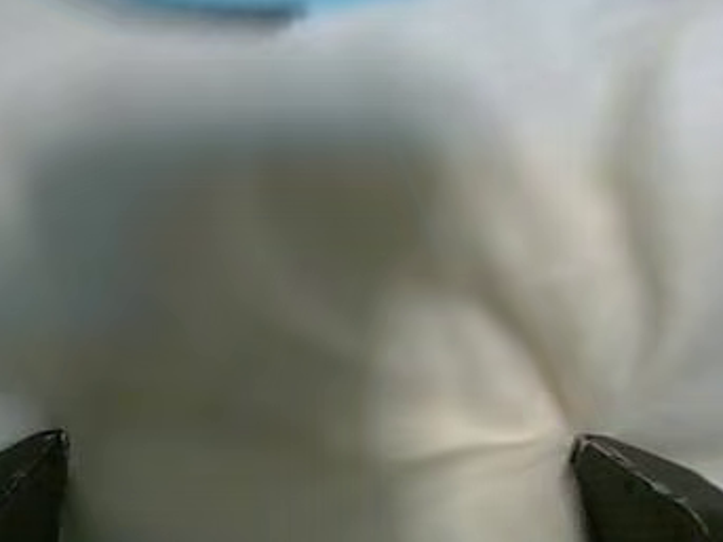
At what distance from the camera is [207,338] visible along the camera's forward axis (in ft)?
0.324

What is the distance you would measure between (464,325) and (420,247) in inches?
0.42

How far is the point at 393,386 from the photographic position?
0.328 feet

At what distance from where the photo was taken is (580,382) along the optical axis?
4.10 inches

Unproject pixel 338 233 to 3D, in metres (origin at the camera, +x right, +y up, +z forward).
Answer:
(-0.003, 0.004, 0.097)

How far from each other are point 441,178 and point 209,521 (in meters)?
0.047

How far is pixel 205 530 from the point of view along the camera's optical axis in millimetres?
97

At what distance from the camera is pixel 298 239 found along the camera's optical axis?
0.096m

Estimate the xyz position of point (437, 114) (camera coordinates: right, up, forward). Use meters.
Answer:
(0.008, 0.016, 0.095)

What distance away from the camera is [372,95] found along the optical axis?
0.094 m

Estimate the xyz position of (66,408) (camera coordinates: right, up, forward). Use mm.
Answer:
(-37, -17, 103)

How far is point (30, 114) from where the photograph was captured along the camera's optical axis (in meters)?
0.098

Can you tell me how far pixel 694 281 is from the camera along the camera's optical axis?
0.328 ft

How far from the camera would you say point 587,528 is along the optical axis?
4.07 inches

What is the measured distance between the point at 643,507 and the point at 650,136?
0.039 metres

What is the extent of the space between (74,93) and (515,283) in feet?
0.179

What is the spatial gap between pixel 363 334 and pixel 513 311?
0.68 inches

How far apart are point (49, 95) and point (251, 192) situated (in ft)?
0.088
